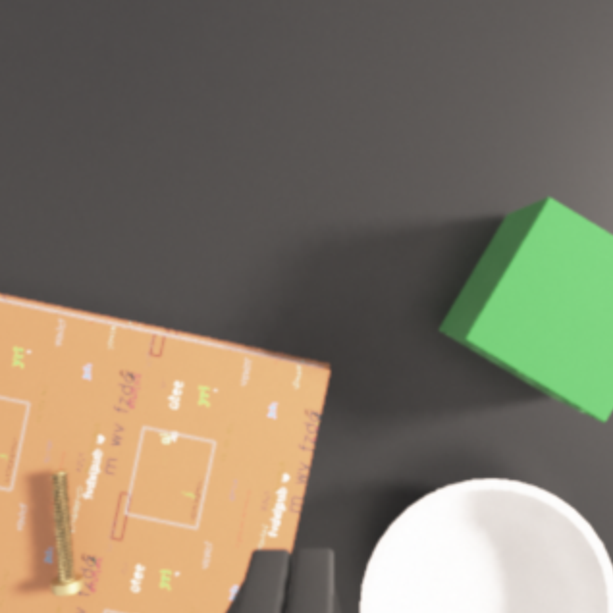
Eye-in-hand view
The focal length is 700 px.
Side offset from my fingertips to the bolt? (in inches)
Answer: left: 3 inches
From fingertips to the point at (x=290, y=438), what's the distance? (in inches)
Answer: 4 inches
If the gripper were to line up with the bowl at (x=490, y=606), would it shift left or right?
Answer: right
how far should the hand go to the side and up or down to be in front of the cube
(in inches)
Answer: right: 3 inches, up: 2 inches
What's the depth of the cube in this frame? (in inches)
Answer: 9 inches
